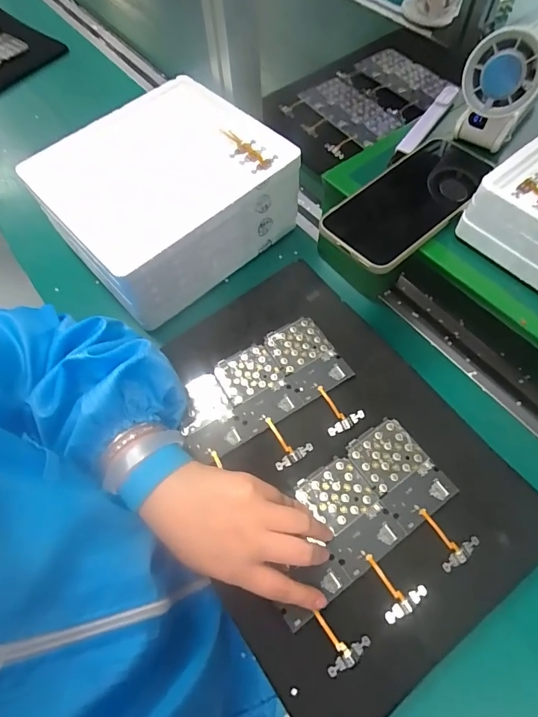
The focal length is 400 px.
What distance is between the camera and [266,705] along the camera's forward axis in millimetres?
364

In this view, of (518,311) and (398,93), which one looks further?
(398,93)

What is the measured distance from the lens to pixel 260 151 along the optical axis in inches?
16.38

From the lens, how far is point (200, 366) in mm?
382

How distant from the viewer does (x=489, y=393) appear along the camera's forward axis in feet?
1.275

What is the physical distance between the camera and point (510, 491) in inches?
12.69

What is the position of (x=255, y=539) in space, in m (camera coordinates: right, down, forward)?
(-0.009, 0.121, 0.267)

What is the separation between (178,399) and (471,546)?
0.263m

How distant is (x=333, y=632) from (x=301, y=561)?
0.070 m

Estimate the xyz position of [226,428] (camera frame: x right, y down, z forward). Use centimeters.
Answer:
(-3.8, 6.2, 35.6)

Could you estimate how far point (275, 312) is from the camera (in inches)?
15.94

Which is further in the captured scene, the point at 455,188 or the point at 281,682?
the point at 455,188

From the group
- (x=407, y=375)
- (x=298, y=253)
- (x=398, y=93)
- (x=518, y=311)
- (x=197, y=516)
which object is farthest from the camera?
(x=398, y=93)

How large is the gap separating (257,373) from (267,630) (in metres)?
0.204

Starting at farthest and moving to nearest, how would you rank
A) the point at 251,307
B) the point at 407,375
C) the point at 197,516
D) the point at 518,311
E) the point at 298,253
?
the point at 298,253, the point at 251,307, the point at 407,375, the point at 518,311, the point at 197,516

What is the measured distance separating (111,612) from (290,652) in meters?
0.137

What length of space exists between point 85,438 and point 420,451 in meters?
0.266

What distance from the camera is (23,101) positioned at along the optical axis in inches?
24.80

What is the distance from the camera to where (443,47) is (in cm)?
61.1

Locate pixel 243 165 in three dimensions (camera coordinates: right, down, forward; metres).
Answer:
(-0.026, -0.199, 0.414)

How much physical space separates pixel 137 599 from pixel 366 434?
210 millimetres

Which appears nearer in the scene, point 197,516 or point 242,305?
point 197,516

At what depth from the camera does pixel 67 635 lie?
8.22 inches
